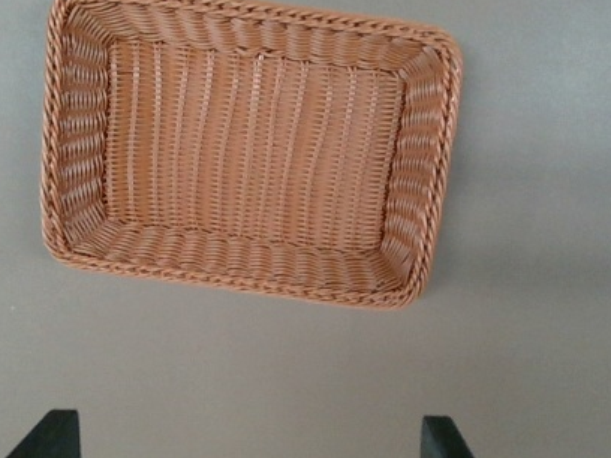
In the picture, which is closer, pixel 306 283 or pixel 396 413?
pixel 306 283

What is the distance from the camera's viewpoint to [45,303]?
58.1cm

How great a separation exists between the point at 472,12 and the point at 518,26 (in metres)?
0.045

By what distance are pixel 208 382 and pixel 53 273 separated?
0.634 feet

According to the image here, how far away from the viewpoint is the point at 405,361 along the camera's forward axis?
0.596 meters

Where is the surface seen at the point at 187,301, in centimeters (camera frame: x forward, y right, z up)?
(58.2, -11.9, -7.3)

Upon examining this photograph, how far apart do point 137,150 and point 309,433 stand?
34.0cm

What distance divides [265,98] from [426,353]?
0.301 meters

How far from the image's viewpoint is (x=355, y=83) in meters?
0.533

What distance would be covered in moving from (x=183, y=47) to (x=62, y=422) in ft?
1.457

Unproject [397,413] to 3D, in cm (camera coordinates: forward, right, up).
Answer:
(60.8, 9.6, -19.3)

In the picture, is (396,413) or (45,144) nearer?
(45,144)

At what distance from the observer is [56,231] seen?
504 mm

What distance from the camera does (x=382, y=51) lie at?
503 mm

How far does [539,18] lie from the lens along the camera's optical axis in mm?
531

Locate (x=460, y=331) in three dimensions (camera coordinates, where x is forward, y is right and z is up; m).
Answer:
(0.591, 0.156, -0.104)

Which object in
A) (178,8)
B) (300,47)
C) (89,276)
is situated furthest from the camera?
(89,276)

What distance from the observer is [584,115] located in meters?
0.549

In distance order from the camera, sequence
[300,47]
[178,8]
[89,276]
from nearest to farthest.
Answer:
[178,8]
[300,47]
[89,276]

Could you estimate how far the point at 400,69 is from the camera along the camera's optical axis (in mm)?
527

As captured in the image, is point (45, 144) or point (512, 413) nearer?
point (45, 144)

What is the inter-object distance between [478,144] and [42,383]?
1.653 feet

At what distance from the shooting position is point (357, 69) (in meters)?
0.532
